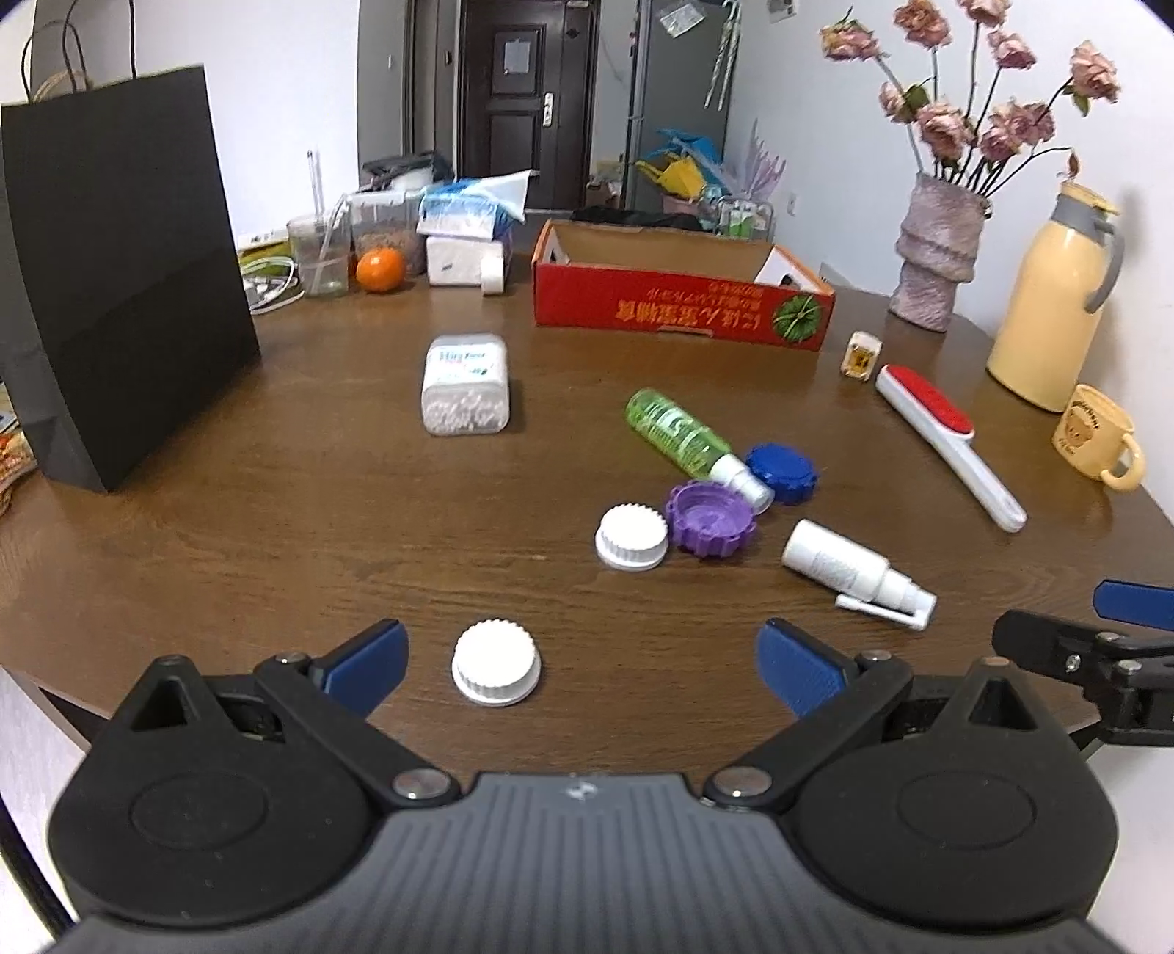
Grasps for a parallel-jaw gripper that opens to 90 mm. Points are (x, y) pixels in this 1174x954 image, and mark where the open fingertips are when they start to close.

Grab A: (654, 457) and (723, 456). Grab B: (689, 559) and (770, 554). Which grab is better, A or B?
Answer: A

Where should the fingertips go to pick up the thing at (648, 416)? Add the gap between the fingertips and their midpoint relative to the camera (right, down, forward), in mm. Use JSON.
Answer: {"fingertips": [[638, 466], [747, 461]], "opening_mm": 82, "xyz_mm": [77, -18, 378]}

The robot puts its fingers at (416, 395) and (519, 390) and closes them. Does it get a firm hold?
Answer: Yes

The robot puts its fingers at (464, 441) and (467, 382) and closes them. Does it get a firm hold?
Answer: No

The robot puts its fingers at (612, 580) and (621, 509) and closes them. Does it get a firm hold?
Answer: Yes

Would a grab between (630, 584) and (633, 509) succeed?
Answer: Yes

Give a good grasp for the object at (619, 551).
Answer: [[586, 584], [651, 500]]

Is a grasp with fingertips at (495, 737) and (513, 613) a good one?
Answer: Yes

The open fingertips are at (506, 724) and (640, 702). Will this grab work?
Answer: No

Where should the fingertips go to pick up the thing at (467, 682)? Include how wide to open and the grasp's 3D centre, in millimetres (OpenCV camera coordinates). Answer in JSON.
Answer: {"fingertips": [[431, 676], [560, 663]], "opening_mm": 62, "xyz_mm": [-42, 85, 247]}

